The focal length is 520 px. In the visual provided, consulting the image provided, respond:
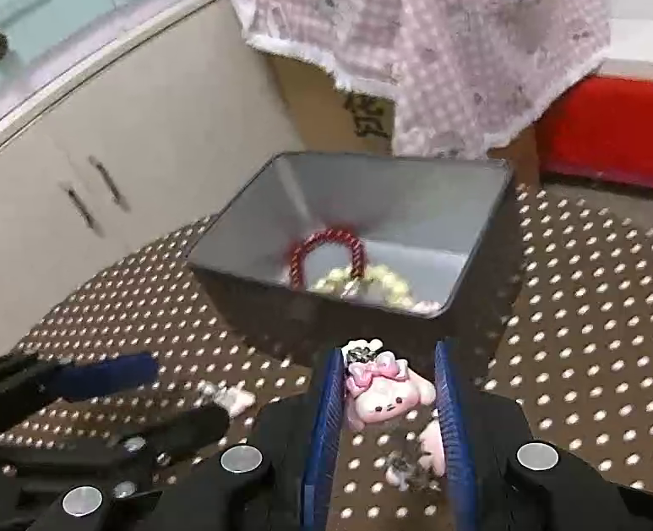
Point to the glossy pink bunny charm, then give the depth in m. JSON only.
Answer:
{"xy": [386, 396], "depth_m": 0.120}

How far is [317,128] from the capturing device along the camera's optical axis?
117.4 cm

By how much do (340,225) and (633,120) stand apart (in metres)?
1.041

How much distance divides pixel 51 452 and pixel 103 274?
27.1 cm

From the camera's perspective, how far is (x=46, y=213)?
0.820 metres

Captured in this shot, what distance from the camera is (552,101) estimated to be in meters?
1.031

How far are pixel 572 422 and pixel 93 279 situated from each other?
1.216 feet

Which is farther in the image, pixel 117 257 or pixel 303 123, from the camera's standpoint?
pixel 303 123

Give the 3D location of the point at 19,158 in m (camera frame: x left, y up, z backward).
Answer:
(0.521, 0.170, -0.760)

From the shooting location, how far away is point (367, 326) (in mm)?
207

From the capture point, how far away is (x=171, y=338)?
1.069 feet

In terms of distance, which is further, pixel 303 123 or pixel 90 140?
pixel 303 123

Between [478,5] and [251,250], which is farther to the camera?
[478,5]

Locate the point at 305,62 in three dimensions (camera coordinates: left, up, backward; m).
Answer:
(0.050, 0.420, -1.030)

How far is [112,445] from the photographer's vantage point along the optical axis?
0.173 meters

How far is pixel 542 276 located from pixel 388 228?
9.5 cm

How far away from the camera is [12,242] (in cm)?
77.8

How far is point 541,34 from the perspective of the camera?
96.4cm
